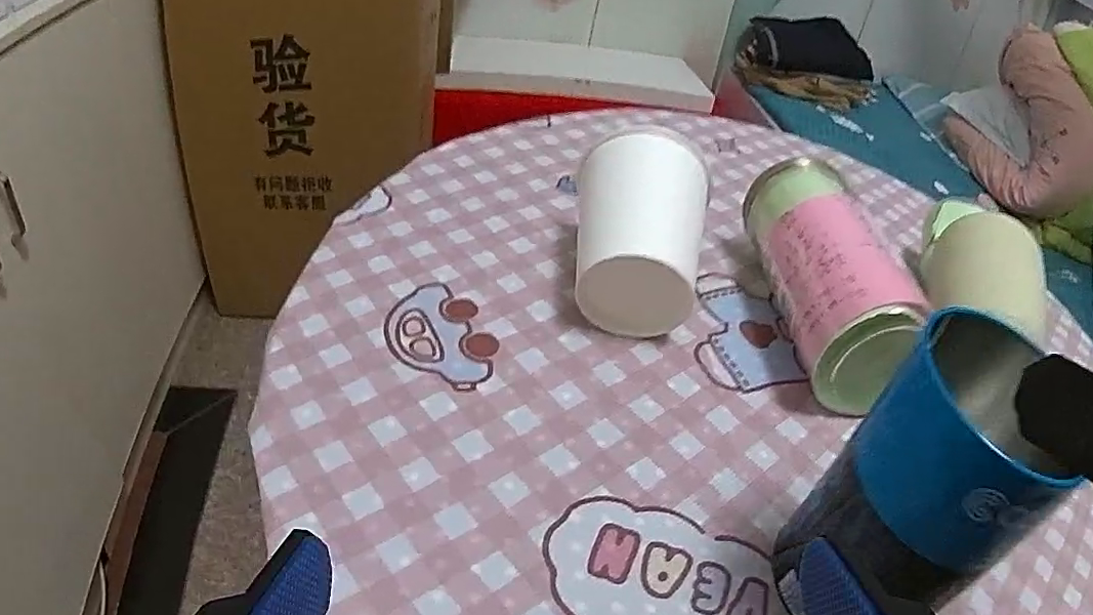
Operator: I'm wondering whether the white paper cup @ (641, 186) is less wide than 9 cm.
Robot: Yes
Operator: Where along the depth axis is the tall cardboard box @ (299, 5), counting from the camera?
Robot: 79.3 cm
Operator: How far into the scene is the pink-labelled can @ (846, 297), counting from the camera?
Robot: 25.4 cm
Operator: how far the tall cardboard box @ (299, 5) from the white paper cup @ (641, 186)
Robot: 82.0 cm
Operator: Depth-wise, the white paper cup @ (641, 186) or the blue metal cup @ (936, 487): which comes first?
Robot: The blue metal cup
